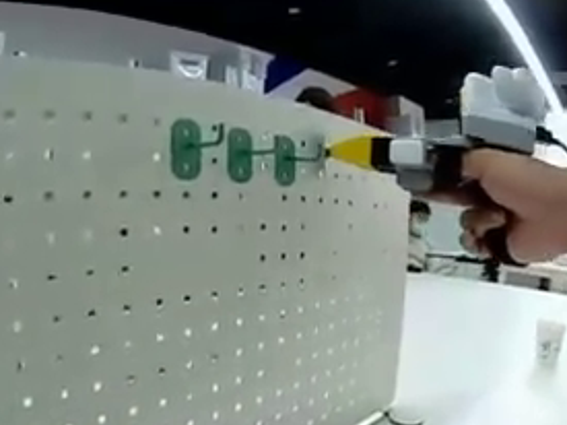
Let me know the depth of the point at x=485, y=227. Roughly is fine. 35 cm
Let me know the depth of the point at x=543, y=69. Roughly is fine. 369 cm
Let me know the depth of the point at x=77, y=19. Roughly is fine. 266 cm
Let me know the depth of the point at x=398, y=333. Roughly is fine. 56 cm
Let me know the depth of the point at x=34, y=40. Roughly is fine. 242 cm
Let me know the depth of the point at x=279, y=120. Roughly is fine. 38 cm
